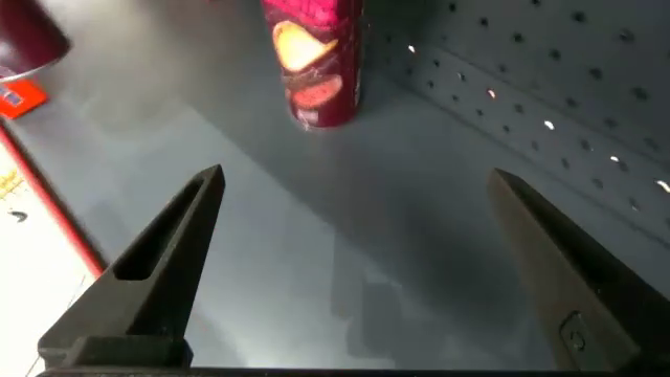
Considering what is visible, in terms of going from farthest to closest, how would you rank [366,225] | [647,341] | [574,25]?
[366,225], [574,25], [647,341]

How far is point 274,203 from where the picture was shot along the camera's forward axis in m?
0.300

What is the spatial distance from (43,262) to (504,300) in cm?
36.0

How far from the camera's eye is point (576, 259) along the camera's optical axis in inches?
3.37

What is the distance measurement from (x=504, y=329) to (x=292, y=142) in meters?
0.234

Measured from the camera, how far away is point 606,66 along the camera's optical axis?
206 millimetres

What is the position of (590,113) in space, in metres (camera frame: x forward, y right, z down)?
(0.232, 0.177, -0.051)

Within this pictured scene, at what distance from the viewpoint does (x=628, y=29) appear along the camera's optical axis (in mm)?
186

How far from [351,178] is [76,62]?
0.341 m

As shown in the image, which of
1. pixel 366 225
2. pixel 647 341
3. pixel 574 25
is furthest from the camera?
pixel 366 225

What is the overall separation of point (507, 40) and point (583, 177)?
5.02 inches

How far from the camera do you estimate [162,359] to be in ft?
0.199

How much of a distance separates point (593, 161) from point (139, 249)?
0.300 metres

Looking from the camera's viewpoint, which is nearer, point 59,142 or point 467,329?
point 467,329

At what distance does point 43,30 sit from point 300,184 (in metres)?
0.219

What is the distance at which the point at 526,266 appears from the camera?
0.328 ft

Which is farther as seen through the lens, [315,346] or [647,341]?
[315,346]

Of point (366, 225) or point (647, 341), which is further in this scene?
point (366, 225)

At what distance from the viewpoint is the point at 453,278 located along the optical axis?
26.3 centimetres

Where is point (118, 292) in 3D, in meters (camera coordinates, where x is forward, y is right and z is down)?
(0.072, -0.045, 0.022)

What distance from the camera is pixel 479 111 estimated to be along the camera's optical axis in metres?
0.305

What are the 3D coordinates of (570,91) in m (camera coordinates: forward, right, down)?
(0.233, 0.162, -0.066)

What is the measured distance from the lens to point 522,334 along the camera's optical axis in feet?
0.790
